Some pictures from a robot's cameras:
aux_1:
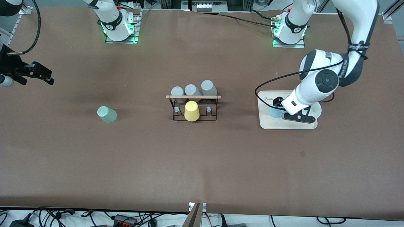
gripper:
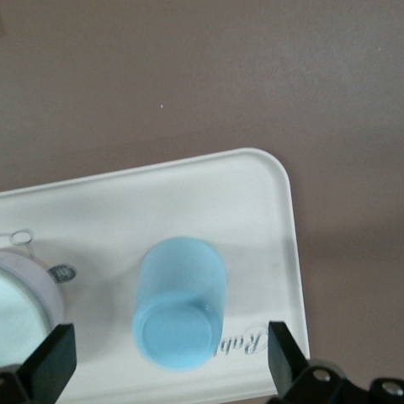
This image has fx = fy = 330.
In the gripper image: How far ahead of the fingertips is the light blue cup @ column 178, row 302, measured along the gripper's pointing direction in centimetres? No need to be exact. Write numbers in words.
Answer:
three centimetres
